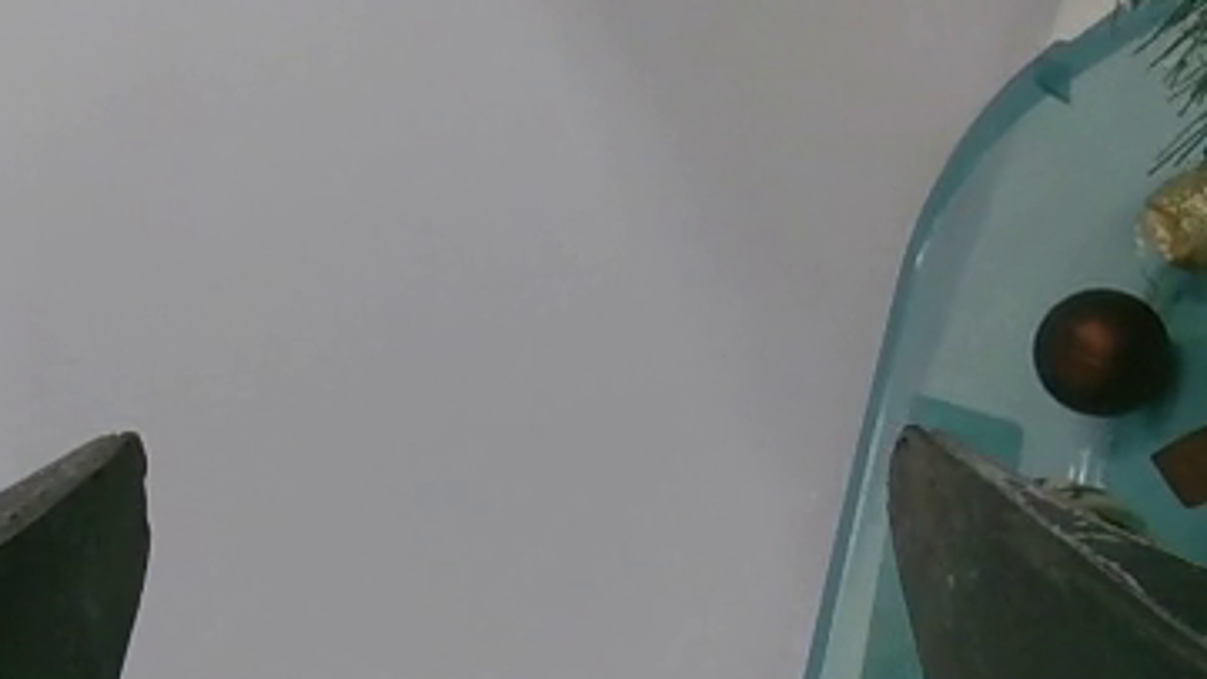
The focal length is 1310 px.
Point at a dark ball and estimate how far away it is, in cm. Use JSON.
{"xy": [1105, 352], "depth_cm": 46.9}
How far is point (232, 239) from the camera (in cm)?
63.1
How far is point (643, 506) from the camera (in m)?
0.67
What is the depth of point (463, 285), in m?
0.65
